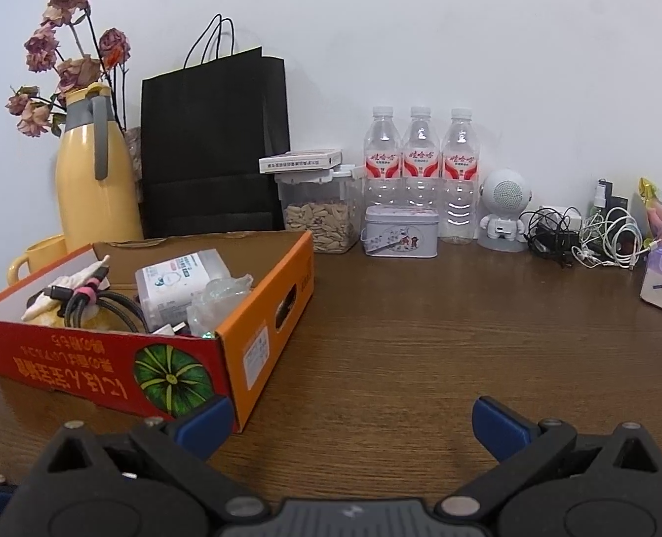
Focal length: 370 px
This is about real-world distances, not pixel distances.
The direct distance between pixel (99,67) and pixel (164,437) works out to 0.678m.
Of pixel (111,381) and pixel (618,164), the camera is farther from pixel (618,164).
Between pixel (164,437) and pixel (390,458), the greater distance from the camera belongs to pixel (390,458).
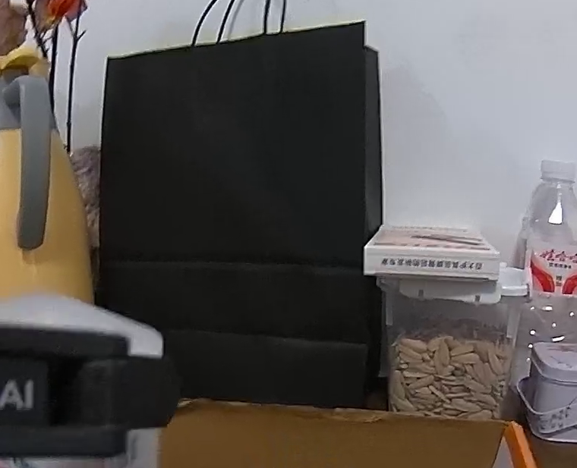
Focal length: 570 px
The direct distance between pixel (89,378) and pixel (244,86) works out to 0.421m.
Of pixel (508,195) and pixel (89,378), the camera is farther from pixel (508,195).
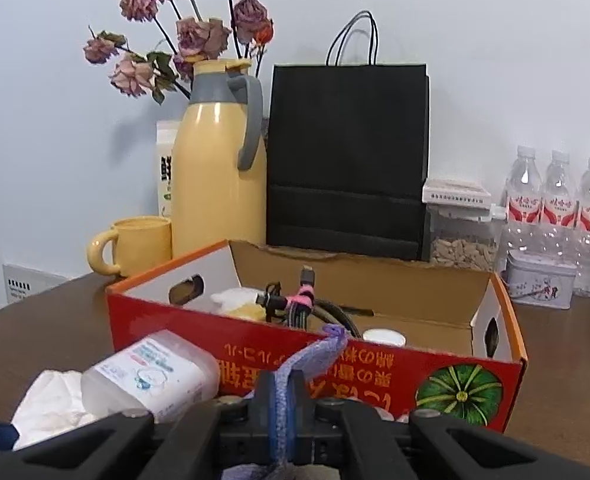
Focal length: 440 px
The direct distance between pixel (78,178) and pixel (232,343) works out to 0.890m.
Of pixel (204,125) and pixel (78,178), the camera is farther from pixel (78,178).
